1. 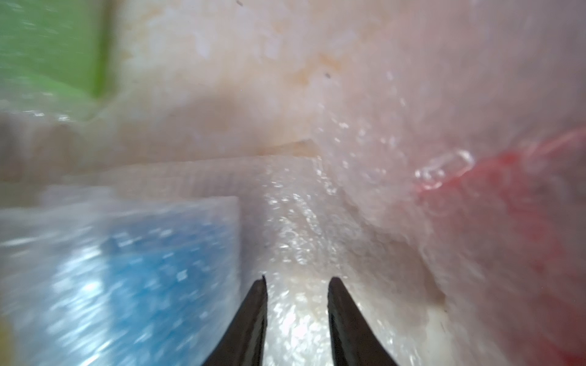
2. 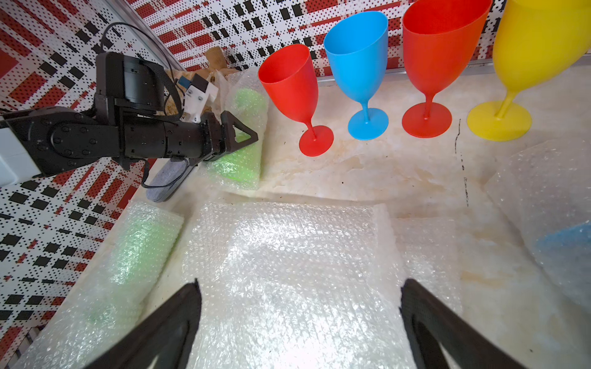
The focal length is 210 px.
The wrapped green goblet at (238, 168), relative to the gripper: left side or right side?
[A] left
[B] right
A
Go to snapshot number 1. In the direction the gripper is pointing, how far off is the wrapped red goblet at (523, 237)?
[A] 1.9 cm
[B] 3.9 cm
A
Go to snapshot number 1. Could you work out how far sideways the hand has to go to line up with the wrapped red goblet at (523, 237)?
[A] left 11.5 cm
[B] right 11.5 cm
B
